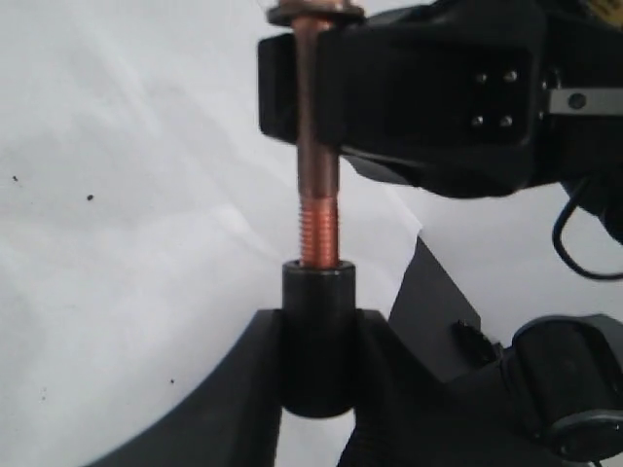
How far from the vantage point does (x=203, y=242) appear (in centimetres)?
35.2

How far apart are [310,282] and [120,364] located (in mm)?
189

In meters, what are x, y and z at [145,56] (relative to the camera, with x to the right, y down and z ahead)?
(-0.148, -0.138, 0.429)

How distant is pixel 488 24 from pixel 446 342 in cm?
50.0

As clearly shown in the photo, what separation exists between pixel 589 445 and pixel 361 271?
0.243m

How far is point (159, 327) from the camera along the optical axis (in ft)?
0.931

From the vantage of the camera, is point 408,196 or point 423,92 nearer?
point 423,92

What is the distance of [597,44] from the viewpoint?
0.150 metres

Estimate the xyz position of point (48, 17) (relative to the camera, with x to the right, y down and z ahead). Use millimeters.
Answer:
(-196, -146, 361)

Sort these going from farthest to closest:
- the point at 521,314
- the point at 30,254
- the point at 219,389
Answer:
the point at 521,314, the point at 30,254, the point at 219,389

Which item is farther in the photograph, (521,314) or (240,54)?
(521,314)

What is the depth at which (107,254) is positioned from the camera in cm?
28.5

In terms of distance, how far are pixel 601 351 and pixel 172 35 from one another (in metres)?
0.471

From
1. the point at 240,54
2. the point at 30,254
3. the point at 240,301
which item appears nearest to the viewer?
the point at 30,254

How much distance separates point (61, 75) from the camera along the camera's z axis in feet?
1.111

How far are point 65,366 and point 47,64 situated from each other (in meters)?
0.212

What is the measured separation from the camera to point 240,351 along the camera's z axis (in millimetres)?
93

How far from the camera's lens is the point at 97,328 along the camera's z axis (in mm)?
255

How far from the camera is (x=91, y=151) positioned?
0.320 metres

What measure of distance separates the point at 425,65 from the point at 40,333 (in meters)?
0.214

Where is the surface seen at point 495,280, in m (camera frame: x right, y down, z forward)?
(0.259, 0.096, 0.682)

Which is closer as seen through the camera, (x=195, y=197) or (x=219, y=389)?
(x=219, y=389)

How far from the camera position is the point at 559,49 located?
15.3 cm
